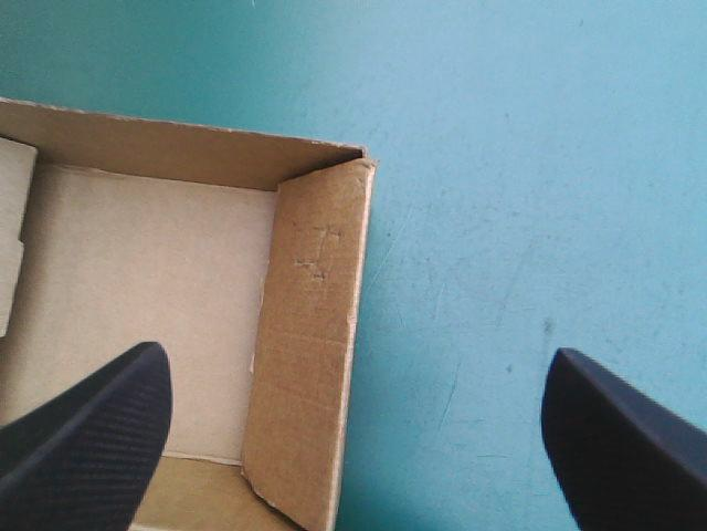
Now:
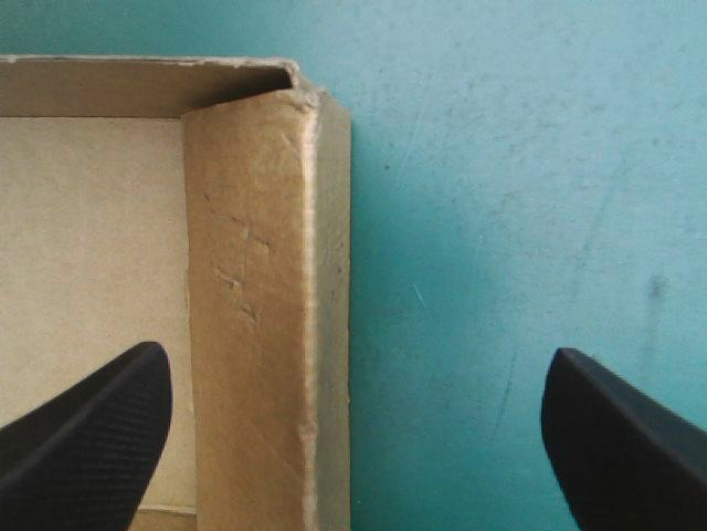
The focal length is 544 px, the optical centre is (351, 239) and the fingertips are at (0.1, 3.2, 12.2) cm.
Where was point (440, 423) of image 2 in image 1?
[407, 406]
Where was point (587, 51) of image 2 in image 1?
[510, 181]
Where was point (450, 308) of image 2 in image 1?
[420, 327]
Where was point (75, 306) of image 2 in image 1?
[172, 304]
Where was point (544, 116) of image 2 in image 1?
[484, 215]
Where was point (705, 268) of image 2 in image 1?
[577, 315]
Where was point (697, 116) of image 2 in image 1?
[572, 225]
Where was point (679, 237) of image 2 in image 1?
[561, 295]
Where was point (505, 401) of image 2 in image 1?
[451, 394]
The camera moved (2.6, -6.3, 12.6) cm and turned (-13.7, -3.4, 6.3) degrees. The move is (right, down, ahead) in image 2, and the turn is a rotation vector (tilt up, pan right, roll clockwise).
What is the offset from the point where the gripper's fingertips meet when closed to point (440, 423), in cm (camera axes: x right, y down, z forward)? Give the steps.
Match in image 1: (407, 406)
Lens distortion: small
Without the rotation = (407, 406) rotated by (13.7, 3.4, -6.3) degrees = (447, 263)
Shift in y = 263 - 423 = -160 px
Pixels from centre = 263 - 239 = 24 px
Depth = (focal length · move down - pixels from centre · move ahead) / shift = (544 · (-6.3) - 24 · 12.6) / (-160) = (-3427.2 - 302.4) / (-160) = -3729.6 / (-160) = 23.3 cm
Right of the camera = (x - centre x) · depth / focal length = (440 - 351) · 23.3 / 544 = 3.8 cm
Down from the camera = (y - centre y) · depth / focal length = (423 - 239) · 23.3 / 544 = 7.9 cm
Offset = (right, down, depth) - fingertips = (3.8, 7.9, 23.3) - (0.1, 3.2, 12.2) = (3.7, 4.7, 11.1) cm
Is that point where the fingertips would close? no
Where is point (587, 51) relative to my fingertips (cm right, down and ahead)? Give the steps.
Match in image 1: (510, 181)
Lens distortion: small
Without the rotation = (510, 181) rotated by (13.7, 3.4, -6.3) degrees = (541, 20)
Shift in x = 541 - 587 = -46 px
Pixels from centre = 541 - 351 = 190 px
Depth = (focal length · move right - pixels from centre · move ahead) / shift = (544 · 2.6 - 190 · 12.6) / (-46) = (1414.4 - 2394) / (-46) = -979.6 / (-46) = 21.3 cm
Right of the camera ≈ 9.1 cm
Down from the camera ≈ -7.3 cm
Offset = (right, down, depth) - fingertips = (9.1, -7.3, 21.3) - (0.1, 3.2, 12.2) = (9.0, -10.5, 9.1) cm
Is that point where the fingertips would close? no
